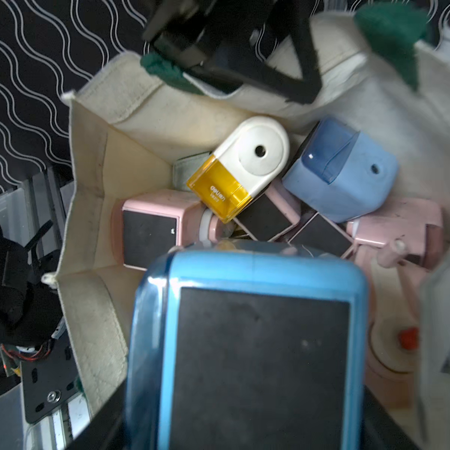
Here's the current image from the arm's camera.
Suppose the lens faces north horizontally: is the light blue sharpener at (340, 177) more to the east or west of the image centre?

east

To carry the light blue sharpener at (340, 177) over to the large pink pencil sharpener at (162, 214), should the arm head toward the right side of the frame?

no

